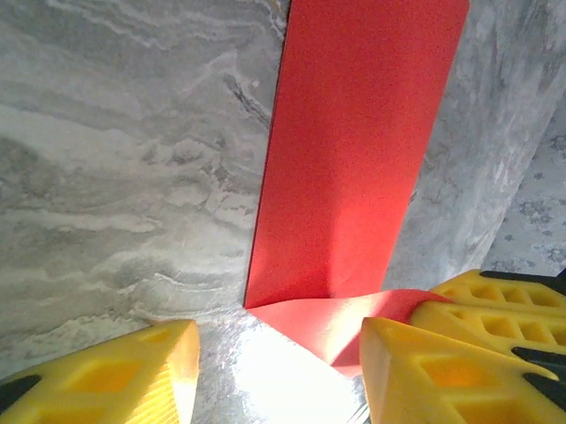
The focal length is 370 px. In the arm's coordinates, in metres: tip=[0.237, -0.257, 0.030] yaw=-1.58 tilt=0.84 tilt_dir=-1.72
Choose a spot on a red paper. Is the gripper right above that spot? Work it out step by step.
Red paper: at (370, 43)
Spot straight below the gripper: (227, 300)
Error right in the image ≈ 0.058 m
Error up in the image ≈ 0.063 m
Image right, in the arm's axes = (cos(yaw), sin(yaw)) = (cos(-1.58), sin(-1.58)) = (-0.009, -1.000)
Image up, in the arm's axes = (-sin(yaw), cos(yaw)) = (1.000, -0.009)
Move = error right × image right + error up × image up = 0.058 × (-0.009, -1.000) + 0.063 × (1.000, -0.009) = (0.062, -0.059) m
New position = tip + move = (0.237, -0.257) + (0.062, -0.059) = (0.299, -0.316) m
Distance to move = √(0.062² + (-0.059)²) = 0.086 m
Lined up (within 0.02 m)? 0.086 ≥ 0.02, so no
